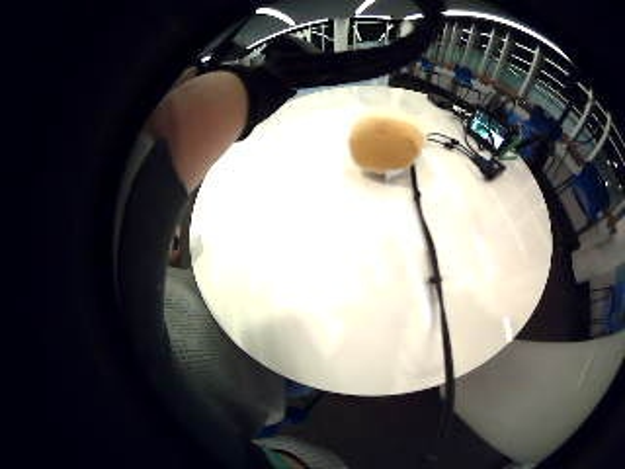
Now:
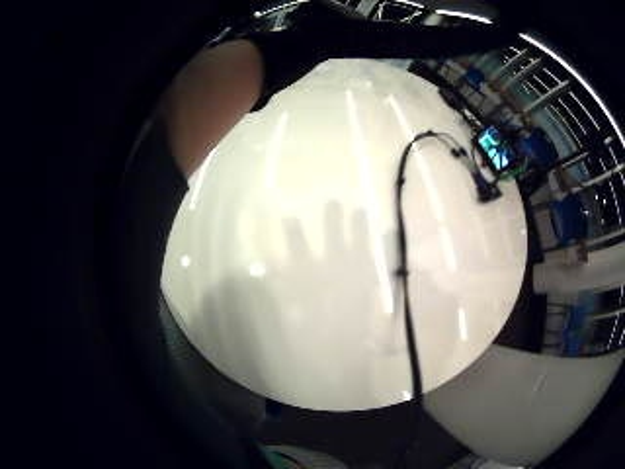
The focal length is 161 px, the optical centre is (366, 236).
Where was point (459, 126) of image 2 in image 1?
[451, 121]
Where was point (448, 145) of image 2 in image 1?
[441, 142]
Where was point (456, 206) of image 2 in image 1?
[456, 187]
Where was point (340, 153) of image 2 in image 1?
[345, 163]
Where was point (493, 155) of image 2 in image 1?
[486, 136]
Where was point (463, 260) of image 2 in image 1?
[474, 233]
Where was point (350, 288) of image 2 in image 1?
[360, 259]
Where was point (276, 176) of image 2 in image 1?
[297, 186]
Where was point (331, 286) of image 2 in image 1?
[343, 258]
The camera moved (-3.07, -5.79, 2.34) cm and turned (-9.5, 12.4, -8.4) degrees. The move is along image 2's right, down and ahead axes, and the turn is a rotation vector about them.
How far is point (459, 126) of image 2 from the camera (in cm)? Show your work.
In image 1: (451, 121)
Lens distortion: too large to triangulate
Estimated depth ≈ 36.7 cm
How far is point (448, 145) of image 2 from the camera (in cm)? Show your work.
In image 1: (441, 142)
Lens distortion: too large to triangulate
Estimated depth ≈ 29.3 cm
